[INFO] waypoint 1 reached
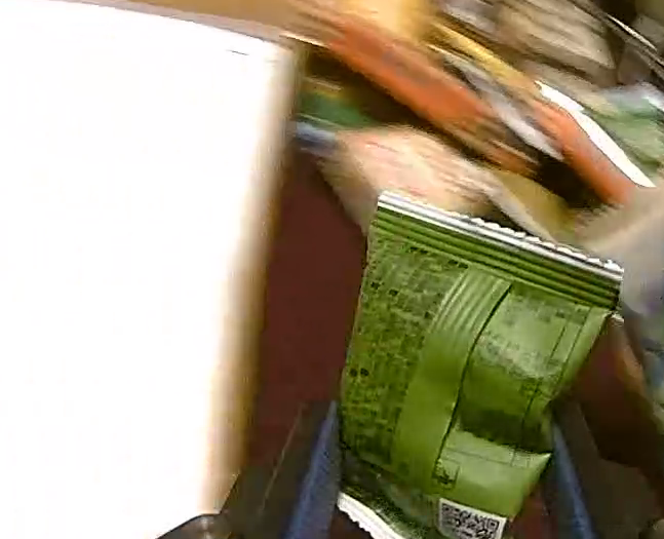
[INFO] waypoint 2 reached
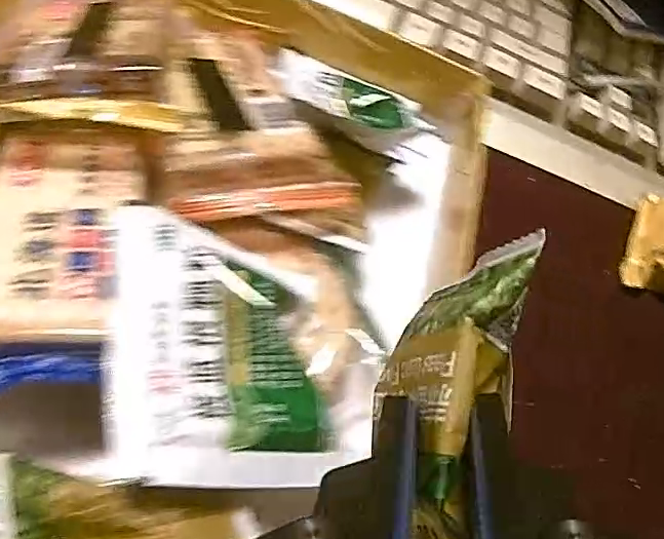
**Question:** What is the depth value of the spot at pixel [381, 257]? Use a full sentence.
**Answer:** The spot at pixel [381, 257] appears at a camera distance of 24.7 cm.

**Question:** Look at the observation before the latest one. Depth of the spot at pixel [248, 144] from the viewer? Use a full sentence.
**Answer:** Relative to the camera, the spot at pixel [248, 144] sits at a depth of 26.6 cm.

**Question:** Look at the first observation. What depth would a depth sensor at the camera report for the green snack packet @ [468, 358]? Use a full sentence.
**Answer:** The green snack packet @ [468, 358] lies at roughly 11.1 cm from the camera.

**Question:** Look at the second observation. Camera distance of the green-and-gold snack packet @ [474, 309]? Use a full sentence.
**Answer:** In camera coordinates, the green-and-gold snack packet @ [474, 309] has a depth of 12.4 cm.

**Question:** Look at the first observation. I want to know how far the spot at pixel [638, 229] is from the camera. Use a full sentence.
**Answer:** The spot at pixel [638, 229] sits 16.5 cm from the camera.

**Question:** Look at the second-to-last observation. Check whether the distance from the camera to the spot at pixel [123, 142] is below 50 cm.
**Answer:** yes

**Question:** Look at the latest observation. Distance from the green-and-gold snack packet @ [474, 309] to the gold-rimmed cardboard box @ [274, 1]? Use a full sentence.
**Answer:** Between the gold-rimmed cardboard box @ [274, 1] and the green-and-gold snack packet @ [474, 309], the distance is 20.3 cm.

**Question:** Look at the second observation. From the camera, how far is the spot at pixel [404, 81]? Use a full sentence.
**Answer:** From the lens, the spot at pixel [404, 81] is about 28.1 cm away.

